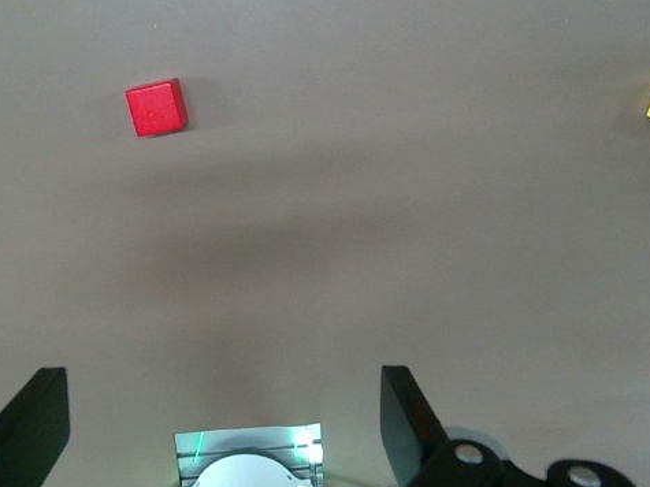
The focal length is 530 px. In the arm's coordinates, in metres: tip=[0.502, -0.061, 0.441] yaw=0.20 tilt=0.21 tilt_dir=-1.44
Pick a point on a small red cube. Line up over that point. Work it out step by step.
Small red cube: pixel (159, 111)
Where the gripper would land: (253, 117)
Offset right in the picture ≈ -0.096 m
Offset up in the picture ≈ 0.018 m
Picture right, in the arm's axes = (cos(yaw), sin(yaw)) = (cos(0.20), sin(0.20)) = (0.980, 0.199)
Picture up, in the arm's axes = (-sin(yaw), cos(yaw)) = (-0.199, 0.980)
Move = offset right * picture right + offset up * picture up = -0.096 * (0.980, 0.199) + 0.018 * (-0.199, 0.980) = (-0.098, -0.001) m
Goal = tip + move = (0.502, -0.061) + (-0.098, -0.001) = (0.404, -0.062) m
Length of the move = sqrt((-0.098)^2 + (-0.001)^2) = 0.098 m
Already lined up (within 0.02 m)? 0.098 >= 0.02, so no
